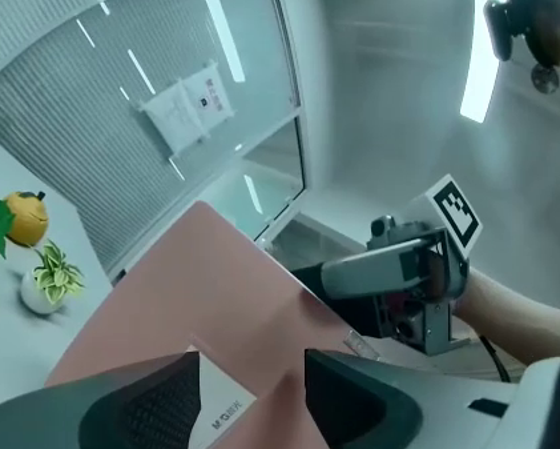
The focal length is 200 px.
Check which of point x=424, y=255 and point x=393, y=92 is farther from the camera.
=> point x=393, y=92
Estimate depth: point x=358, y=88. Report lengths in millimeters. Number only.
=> 1904
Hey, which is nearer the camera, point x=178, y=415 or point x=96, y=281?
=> point x=178, y=415
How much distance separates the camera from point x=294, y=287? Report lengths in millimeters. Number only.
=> 120
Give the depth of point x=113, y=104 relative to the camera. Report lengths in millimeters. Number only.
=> 666
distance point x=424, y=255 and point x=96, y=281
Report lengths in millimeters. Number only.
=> 554
